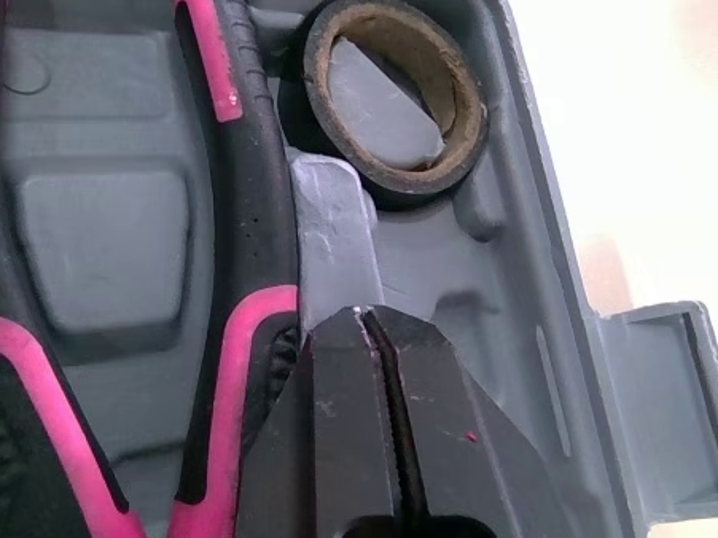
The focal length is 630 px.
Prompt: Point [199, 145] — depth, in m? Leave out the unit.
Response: 0.101

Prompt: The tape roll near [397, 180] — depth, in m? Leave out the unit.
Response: 0.111

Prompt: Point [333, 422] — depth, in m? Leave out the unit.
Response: 0.065

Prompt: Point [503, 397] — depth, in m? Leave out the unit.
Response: 0.122

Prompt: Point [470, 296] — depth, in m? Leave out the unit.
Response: 0.124

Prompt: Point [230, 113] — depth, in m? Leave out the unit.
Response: 0.097

